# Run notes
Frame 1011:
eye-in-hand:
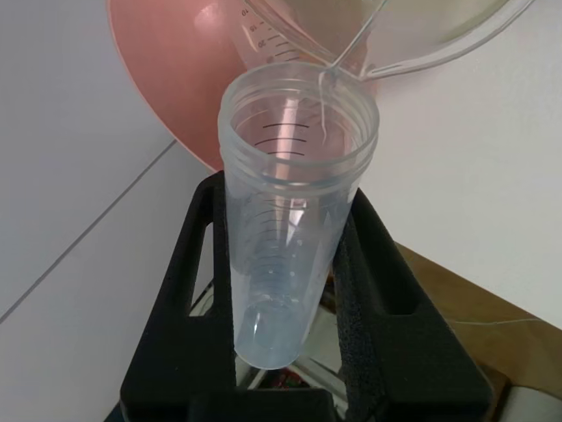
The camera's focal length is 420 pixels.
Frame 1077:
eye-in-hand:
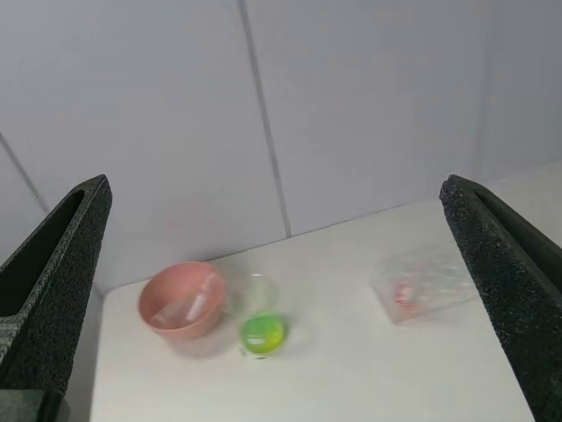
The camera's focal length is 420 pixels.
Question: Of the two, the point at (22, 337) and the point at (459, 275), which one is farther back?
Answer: point at (459, 275)

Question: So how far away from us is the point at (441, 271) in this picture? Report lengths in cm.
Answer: 74.2

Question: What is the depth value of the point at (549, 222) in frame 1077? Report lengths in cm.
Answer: 78.8

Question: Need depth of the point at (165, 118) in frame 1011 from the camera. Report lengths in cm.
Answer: 26.5

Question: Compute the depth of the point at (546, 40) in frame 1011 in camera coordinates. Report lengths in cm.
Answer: 18.6

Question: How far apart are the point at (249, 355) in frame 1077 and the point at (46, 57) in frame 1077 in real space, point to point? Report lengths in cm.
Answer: 53.9

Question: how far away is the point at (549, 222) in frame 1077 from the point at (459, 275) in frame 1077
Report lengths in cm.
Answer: 20.8

